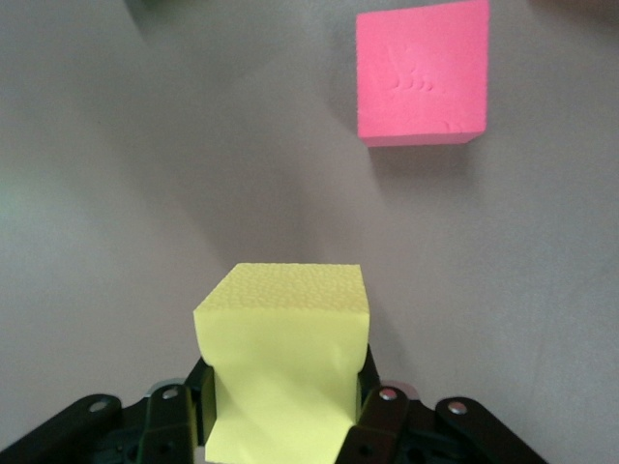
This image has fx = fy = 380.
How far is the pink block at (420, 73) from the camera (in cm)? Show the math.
Real size ≈ 6.0 cm
Edges: (358, 74), (486, 72)
Size in pixels = √((486 - 358)² + (74 - 72)²) = 128 px
Depth = focal length · real size / size in pixels = 380 · 6.0 / 128 = 17.8 cm
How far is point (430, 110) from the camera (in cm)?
18.1
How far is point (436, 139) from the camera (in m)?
0.20
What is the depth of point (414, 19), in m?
0.18
